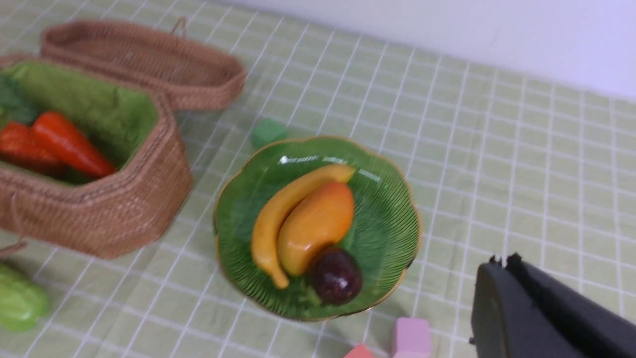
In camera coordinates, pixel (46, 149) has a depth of 54 cm.
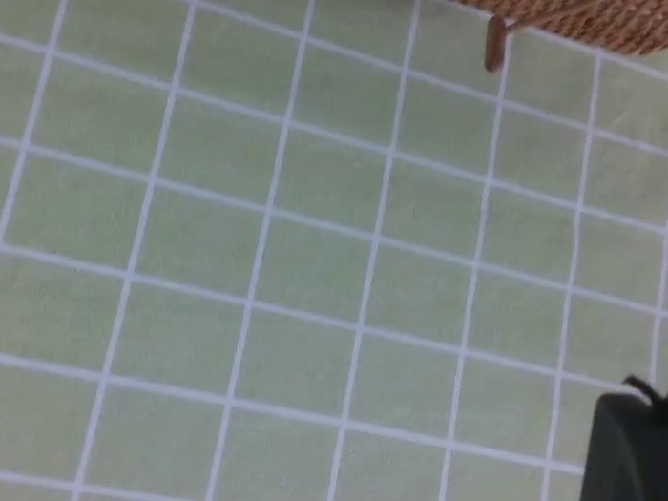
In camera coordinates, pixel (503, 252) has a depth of 37 cm.
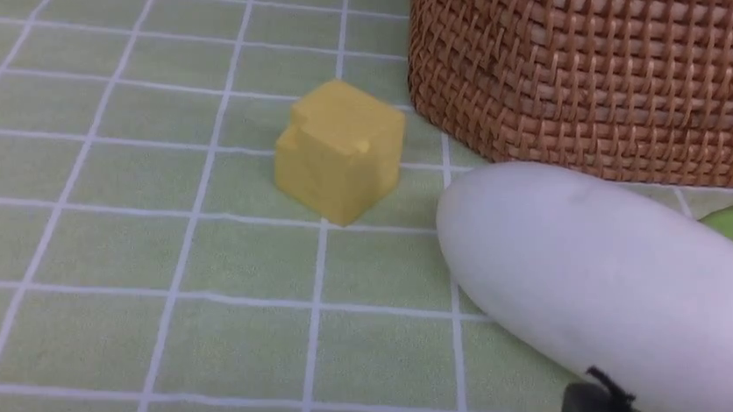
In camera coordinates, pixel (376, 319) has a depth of 26 cm.
